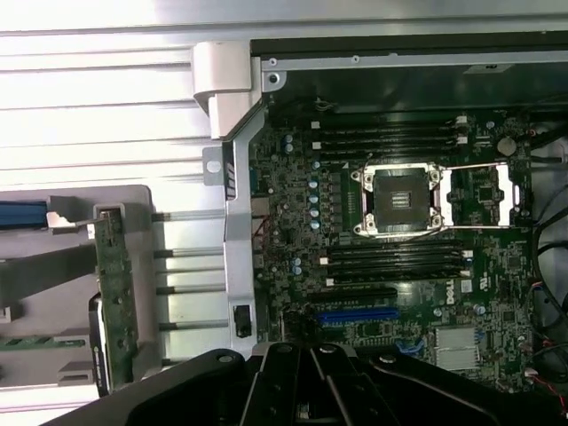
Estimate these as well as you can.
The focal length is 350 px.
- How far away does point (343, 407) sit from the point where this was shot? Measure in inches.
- Roughly 3.0 in from the viewpoint.
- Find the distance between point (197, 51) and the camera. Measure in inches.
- Close to 8.2 in.
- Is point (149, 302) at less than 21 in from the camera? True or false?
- True
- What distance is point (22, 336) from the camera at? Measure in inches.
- About 14.4 in from the camera.
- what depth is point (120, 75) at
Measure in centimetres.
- It's about 36.8 cm away.
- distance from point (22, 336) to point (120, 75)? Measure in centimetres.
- Just about 29.6 cm.
